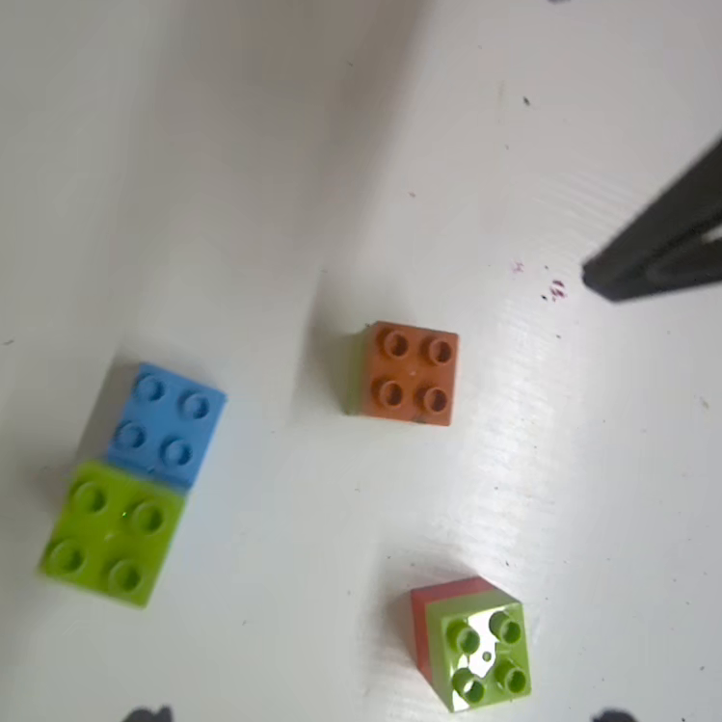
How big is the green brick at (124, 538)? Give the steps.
True size ≈ 3.0 cm
Edge pixels: (62, 514), (166, 555)
Size in pixels = sqrt((166 - 62)^2 + (555 - 514)^2) = 112 px
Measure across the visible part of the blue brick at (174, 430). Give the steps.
True size ≈ 3.0 cm
Edge pixels: (124, 411), (209, 444)
Size in pixels = sqrt((209 - 124)^2 + (444 - 411)^2) = 91 px
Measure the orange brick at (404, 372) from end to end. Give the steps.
True size ≈ 3.7 cm
Edge pixels: (360, 367), (455, 378)
Size in pixels = sqrt((455 - 360)^2 + (378 - 367)^2) = 96 px
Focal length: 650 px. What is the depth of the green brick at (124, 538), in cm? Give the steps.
Depth = focal length * true size / size in pixels = 650 * 3.0 / 112 = 17.4 cm
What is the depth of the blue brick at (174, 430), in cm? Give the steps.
Depth = focal length * true size / size in pixels = 650 * 3.0 / 91 = 21.4 cm
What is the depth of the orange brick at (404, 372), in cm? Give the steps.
Depth = focal length * true size / size in pixels = 650 * 3.7 / 96 = 25.1 cm
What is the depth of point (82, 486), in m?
0.177
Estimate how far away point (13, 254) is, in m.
0.230
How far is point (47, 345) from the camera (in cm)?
23.2
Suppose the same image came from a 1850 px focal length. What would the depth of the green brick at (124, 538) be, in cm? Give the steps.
Depth = focal length * true size / size in pixels = 1850 * 3.0 / 112 = 49.6 cm
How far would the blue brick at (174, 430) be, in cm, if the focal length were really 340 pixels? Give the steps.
Depth = focal length * true size / size in pixels = 340 * 3.0 / 91 = 11.2 cm
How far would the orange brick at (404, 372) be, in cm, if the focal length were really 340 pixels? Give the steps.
Depth = focal length * true size / size in pixels = 340 * 3.7 / 96 = 13.1 cm
